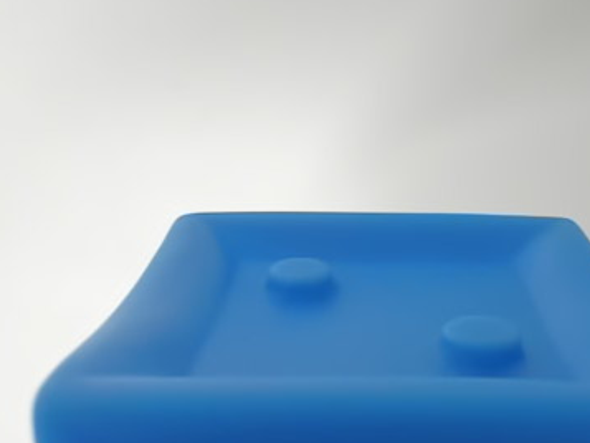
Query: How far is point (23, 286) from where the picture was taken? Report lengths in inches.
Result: Roughly 10.4 inches
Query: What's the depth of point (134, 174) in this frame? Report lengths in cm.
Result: Roughly 25.1 centimetres
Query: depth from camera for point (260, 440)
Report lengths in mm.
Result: Roughly 68 millimetres
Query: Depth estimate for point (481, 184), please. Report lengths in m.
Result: Roughly 0.240 metres
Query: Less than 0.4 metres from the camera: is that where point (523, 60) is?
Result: Yep
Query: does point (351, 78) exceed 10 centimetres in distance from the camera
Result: Yep
